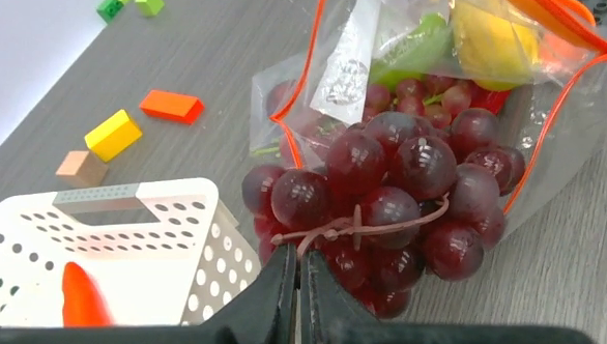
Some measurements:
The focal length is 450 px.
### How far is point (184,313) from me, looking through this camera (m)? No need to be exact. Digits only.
0.22

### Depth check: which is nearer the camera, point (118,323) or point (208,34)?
point (118,323)

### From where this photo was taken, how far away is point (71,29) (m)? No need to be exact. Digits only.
0.67

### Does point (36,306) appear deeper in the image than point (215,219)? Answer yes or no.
Yes.

